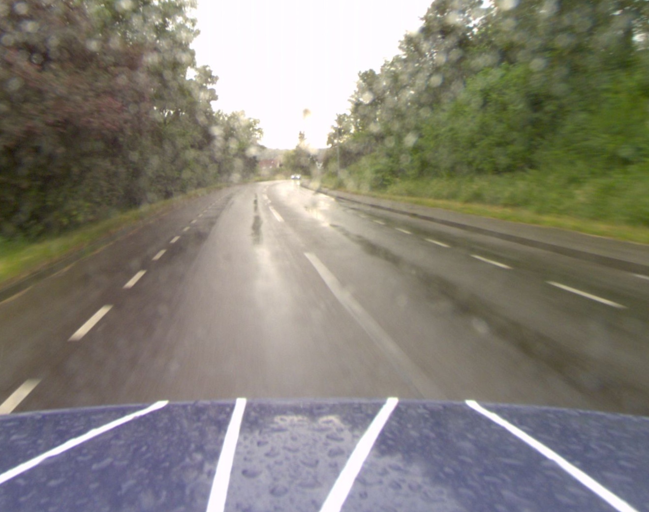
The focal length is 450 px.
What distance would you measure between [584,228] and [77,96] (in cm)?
1139

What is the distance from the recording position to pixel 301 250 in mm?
9523

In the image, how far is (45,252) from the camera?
7.67m

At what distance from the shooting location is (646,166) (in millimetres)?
11573

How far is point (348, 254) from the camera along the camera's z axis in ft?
30.3

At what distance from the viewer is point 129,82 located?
8.74m

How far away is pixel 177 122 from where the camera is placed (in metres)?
28.0

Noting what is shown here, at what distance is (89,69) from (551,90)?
15.1 m

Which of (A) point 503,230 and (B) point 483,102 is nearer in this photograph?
(A) point 503,230

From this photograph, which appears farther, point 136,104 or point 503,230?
point 503,230

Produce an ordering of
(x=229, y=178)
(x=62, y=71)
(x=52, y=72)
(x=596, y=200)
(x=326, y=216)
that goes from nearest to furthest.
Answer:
(x=52, y=72) → (x=62, y=71) → (x=596, y=200) → (x=326, y=216) → (x=229, y=178)

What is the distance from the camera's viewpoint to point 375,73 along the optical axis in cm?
3629

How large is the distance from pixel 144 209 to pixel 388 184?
1463 cm

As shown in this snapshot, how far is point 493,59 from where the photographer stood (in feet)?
97.8

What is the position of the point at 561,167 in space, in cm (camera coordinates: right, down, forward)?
(678, -272, 1444)

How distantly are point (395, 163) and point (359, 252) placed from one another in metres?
19.2

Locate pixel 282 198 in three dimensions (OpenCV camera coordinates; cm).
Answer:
(-279, -359, 2762)

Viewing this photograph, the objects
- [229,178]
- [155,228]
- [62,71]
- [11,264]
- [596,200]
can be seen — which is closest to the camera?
[11,264]

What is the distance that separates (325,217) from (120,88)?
29.8 feet

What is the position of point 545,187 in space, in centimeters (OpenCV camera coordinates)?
(611, -208, 1399)

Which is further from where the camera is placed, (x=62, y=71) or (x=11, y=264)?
(x=62, y=71)

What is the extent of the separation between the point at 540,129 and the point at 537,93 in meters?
2.63

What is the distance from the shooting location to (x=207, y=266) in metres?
7.88
